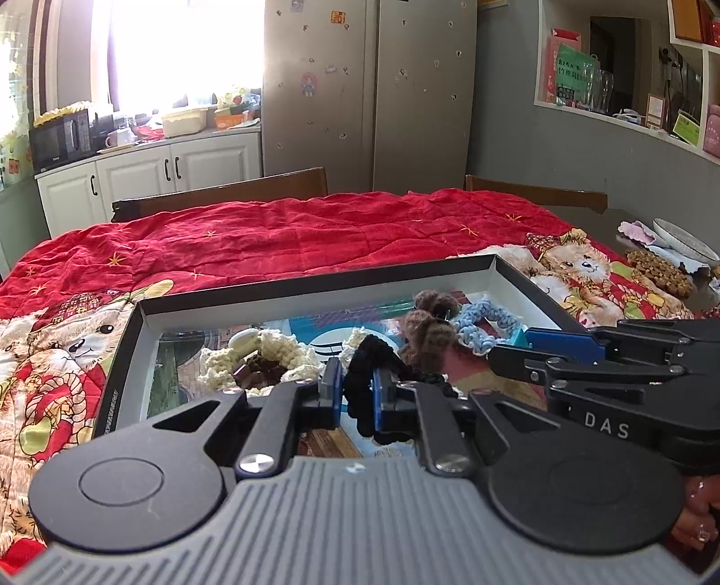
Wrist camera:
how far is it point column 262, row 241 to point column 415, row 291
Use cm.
Roughly 19.4 cm.
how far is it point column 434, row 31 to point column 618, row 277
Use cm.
Roughly 128.1 cm.
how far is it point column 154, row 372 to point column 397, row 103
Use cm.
Roughly 133.9 cm.
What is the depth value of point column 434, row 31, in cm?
I'd estimate 107.6 cm.
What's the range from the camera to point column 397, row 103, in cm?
122.1 cm or so.
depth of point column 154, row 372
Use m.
I'd estimate 0.200 m.
